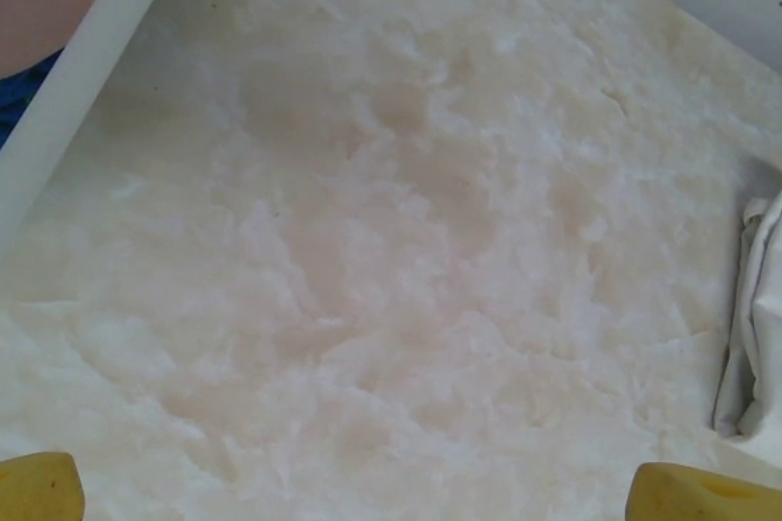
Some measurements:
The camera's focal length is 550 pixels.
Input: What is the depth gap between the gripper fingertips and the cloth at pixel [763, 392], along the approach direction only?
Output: roughly 0.256 m
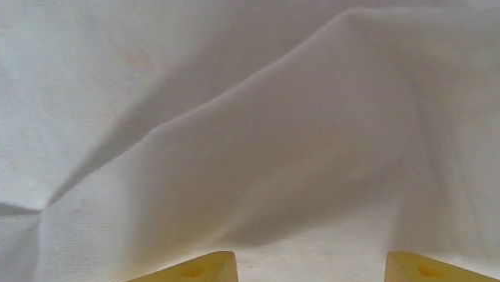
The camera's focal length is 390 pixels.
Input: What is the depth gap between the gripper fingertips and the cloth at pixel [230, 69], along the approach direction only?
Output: roughly 0.025 m
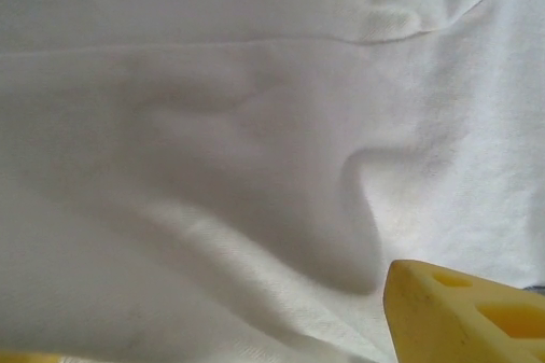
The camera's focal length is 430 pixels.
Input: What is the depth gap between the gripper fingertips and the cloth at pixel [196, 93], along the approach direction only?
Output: roughly 0.028 m
